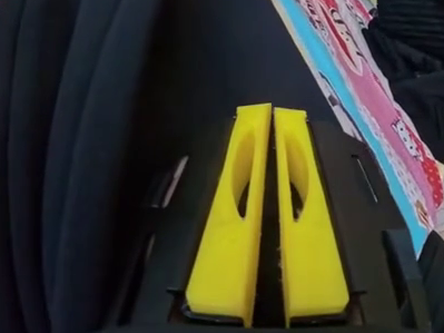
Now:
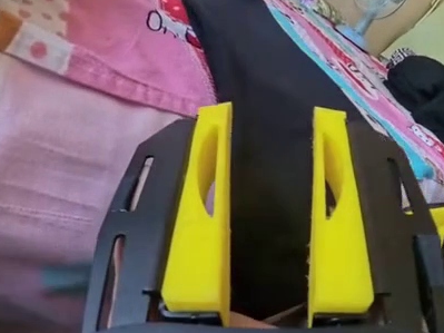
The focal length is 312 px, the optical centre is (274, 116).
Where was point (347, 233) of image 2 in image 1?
moved
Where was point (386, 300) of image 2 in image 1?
on the gripper
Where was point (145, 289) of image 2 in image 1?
on the gripper
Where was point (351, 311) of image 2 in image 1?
on the gripper
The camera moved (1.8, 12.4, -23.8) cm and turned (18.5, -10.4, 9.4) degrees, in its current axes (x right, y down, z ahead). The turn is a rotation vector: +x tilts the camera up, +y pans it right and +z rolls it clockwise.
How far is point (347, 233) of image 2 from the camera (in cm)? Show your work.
Same point in image 1: it moved, so can't triangulate
Depth ≈ 7.5 cm
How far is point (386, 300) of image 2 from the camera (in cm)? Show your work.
Same point in image 1: it moves with the camera, so can't triangulate
Depth ≈ 6.1 cm
